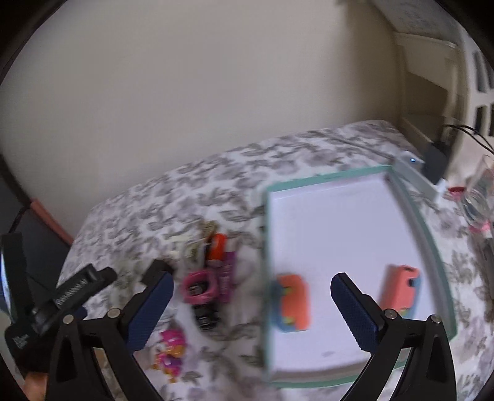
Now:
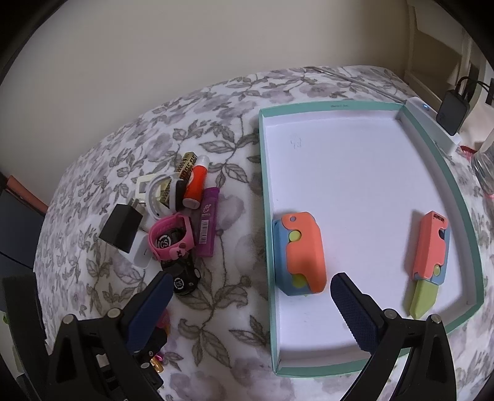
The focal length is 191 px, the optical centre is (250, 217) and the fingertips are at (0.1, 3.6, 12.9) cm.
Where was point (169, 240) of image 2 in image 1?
[198, 290]
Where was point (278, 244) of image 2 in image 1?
[277, 296]
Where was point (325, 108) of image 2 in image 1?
[322, 181]
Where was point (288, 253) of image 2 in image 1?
[283, 303]
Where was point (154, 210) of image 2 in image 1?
[186, 266]
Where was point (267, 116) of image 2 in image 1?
[274, 191]
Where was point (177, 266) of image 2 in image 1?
[202, 307]
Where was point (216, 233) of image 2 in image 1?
[233, 286]
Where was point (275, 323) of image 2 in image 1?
[272, 350]
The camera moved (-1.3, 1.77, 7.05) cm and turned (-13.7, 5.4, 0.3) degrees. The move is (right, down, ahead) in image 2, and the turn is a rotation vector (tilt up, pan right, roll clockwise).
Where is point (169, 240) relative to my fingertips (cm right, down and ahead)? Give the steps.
Same point in image 1: (198, 290)
Lens distortion: small
Without the rotation = (198, 290) rotated by (13.7, -5.4, -0.3) degrees = (182, 243)
Disparity in x = 182 − 169 = 13 px
Pixels from centre = 182 − 250 = -68 px
Depth = (focal length × move right − pixels from centre × move ahead) / disparity = (191 × (-1.3) − (-68) × 7.05) / 13 = (-248.3 − (-479.4)) / 13 = 231.1 / 13 = 17.8 cm
Right of the camera ≈ -8.1 cm
Down from the camera ≈ 2.3 cm
From the fingertips = (right, down, depth) − fingertips = (-8.1, 2.3, 17.8) − (0.1, 3.6, 12.9) = (-8.2, -1.3, 4.9) cm
Between the fingers? no
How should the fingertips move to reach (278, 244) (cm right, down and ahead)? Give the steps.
Same point in image 1: (277, 296)
Lens distortion: too large to triangulate
Depth ≈ 15.4 cm
Right of the camera = (x − centre x) × depth / focal length = (278 − 250) × 15.4 / 191 = 2.3 cm
Down from the camera = (y − centre y) × depth / focal length = (244 − 217) × 15.4 / 191 = 2.2 cm
From the fingertips = (right, down, depth) − fingertips = (2.3, 2.2, 15.4) − (0.1, 3.6, 12.9) = (2.2, -1.4, 2.5) cm
Between the fingers? no
